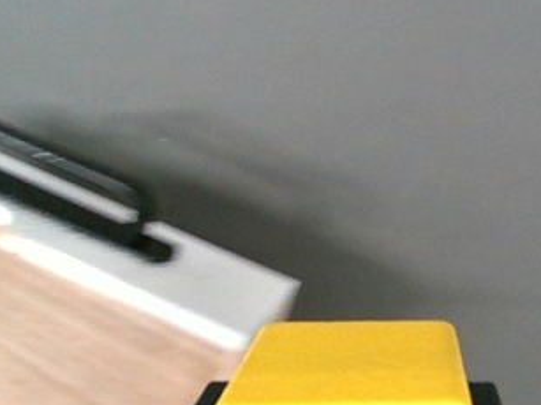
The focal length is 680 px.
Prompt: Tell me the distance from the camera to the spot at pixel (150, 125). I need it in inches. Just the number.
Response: 21.0

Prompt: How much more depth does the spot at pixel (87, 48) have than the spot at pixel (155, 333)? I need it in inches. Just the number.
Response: 3.7

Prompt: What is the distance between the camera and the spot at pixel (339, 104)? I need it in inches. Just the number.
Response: 18.8

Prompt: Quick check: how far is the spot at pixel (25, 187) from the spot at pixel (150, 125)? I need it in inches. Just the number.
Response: 5.6

